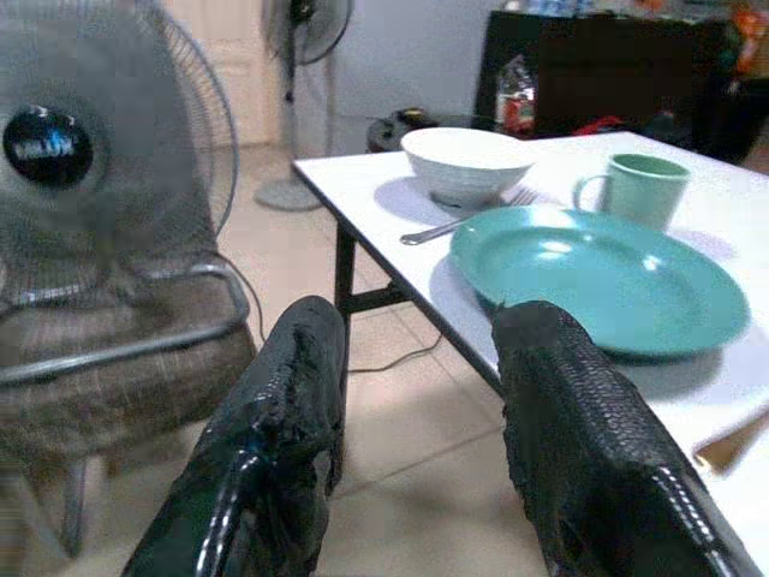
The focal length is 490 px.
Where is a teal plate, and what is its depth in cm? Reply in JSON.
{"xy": [600, 283], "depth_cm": 43.6}
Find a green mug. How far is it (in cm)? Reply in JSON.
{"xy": [637, 190], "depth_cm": 48.7}
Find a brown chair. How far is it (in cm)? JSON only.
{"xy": [108, 384], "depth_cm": 65.5}
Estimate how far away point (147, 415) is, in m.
0.69
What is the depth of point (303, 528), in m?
0.07
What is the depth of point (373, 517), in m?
0.90
